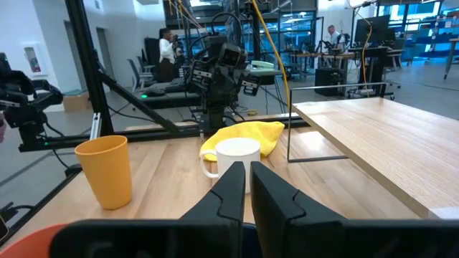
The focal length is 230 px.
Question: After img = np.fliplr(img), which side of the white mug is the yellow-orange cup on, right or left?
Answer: right

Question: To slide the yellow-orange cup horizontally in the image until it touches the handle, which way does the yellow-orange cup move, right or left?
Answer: right

